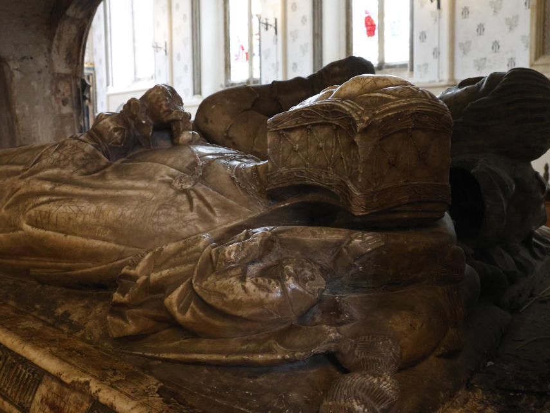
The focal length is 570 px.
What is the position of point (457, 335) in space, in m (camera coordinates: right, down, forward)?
(0.56, 0.39, 1.74)

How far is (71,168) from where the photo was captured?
7.38 feet

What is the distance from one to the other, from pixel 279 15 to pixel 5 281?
31.1ft

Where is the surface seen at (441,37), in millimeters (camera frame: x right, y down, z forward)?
(2497, -2530, 8542)

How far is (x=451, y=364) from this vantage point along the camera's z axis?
5.50 feet

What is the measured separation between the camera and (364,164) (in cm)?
168

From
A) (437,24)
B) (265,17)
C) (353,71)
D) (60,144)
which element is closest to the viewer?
(60,144)

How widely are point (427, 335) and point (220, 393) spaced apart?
61 centimetres

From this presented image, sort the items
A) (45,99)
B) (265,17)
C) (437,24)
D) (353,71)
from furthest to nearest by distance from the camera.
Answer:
(265,17) > (437,24) > (45,99) > (353,71)

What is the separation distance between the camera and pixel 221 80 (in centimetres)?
1259

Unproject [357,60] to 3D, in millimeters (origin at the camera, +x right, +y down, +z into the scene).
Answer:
(437, -774, 3017)

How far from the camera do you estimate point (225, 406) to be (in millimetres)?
1448

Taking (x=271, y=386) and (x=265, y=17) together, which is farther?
(x=265, y=17)

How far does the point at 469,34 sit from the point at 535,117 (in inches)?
249

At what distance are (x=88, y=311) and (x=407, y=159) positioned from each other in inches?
48.2

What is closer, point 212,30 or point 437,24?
point 437,24

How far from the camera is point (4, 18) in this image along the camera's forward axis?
4625 mm

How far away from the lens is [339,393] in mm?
1359

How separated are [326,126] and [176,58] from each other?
12181mm

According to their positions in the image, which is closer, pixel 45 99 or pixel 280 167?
pixel 280 167

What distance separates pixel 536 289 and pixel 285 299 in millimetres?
1777

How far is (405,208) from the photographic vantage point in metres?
1.75

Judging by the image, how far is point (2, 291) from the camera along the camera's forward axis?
233cm
